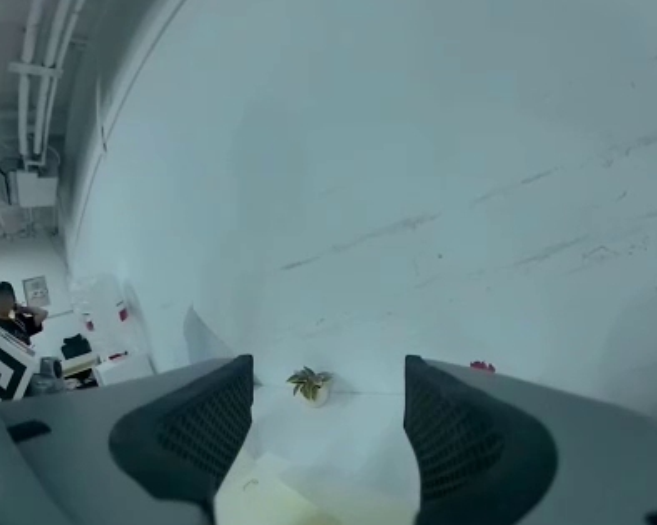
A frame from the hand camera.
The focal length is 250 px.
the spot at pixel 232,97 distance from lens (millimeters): 533
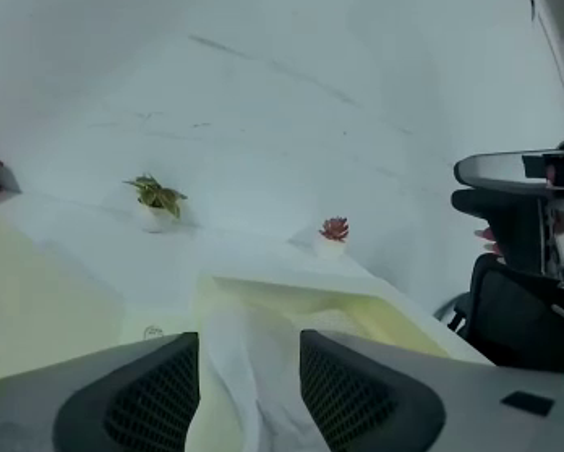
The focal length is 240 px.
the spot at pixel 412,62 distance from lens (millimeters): 474
